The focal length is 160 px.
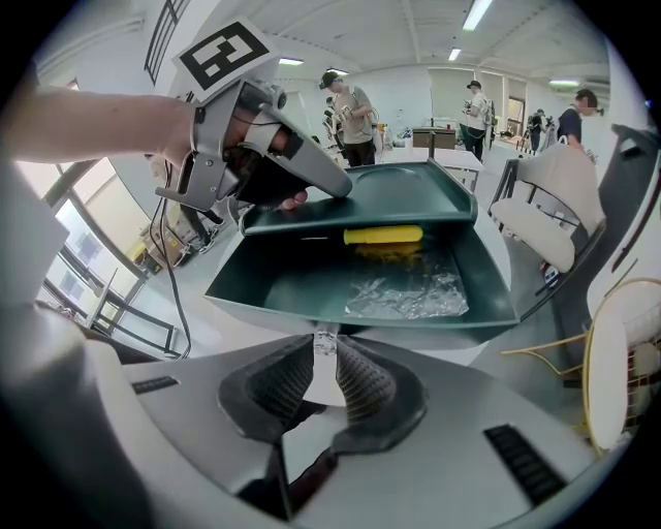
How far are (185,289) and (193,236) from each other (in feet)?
4.01

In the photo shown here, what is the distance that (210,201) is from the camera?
11.3cm

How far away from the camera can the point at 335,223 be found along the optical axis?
5.51 inches

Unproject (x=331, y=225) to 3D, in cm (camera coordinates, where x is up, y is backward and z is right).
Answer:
(3.2, -14.2, 0.3)

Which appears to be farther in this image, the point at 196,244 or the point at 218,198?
the point at 196,244

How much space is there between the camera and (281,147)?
105 millimetres

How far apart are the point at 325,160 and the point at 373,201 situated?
6.1cm

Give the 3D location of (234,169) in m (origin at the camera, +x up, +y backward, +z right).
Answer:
(0.082, -0.118, -0.085)

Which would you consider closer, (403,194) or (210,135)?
(210,135)

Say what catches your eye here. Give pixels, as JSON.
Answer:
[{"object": "yellow screwdriver", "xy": [383, 236]}, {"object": "small shiny scrap", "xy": [323, 344]}, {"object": "green box", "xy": [341, 315]}]

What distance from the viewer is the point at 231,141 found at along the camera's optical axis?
0.293 feet

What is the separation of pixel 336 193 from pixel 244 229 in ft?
0.38

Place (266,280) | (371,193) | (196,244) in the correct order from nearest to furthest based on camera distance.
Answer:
(371,193) → (266,280) → (196,244)

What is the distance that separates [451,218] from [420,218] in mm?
27

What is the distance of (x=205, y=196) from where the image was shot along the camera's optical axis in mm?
109

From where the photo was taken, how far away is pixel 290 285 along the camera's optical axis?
19.9 cm

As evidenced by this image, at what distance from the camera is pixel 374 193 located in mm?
159

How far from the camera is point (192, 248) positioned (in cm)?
198.3
